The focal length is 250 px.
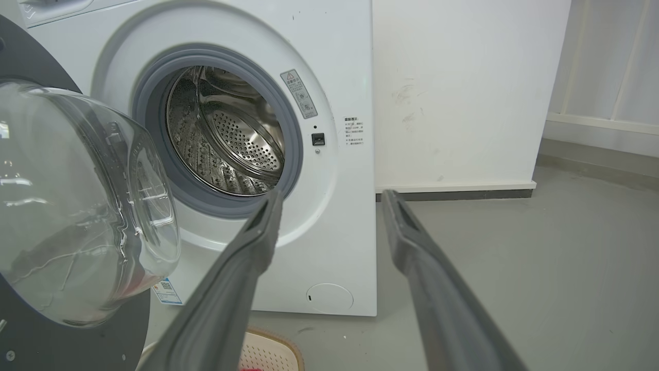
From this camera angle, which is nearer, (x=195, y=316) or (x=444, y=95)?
(x=195, y=316)

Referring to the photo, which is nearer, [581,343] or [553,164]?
[581,343]

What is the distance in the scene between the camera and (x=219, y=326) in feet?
0.199

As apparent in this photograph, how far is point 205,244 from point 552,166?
5.283ft

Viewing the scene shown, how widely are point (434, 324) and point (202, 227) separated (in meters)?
0.608

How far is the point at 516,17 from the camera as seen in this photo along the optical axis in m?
0.784

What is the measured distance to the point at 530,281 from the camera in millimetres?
698

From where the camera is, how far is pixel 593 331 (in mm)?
552

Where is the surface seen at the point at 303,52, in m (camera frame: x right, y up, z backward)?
(-0.035, 0.193, -0.374)

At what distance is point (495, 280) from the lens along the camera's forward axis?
717 millimetres

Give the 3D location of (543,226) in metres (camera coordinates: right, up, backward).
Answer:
(0.777, -0.155, -0.888)

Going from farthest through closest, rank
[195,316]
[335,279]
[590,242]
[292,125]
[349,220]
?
[590,242]
[335,279]
[349,220]
[292,125]
[195,316]

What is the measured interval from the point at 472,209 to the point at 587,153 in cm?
79.4

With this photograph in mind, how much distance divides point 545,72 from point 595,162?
69.1 cm

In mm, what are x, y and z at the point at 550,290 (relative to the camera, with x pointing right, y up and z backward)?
(607, -291, -663)

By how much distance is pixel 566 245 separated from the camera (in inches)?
31.44

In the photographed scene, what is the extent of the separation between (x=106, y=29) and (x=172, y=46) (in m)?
0.110

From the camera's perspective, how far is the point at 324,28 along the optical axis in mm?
358

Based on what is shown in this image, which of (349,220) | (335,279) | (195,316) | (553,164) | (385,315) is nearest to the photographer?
(195,316)

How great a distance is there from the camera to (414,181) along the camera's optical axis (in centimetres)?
107.6

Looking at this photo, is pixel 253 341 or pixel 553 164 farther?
pixel 553 164

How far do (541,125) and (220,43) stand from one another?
109.4 cm

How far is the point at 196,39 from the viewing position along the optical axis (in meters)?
0.401
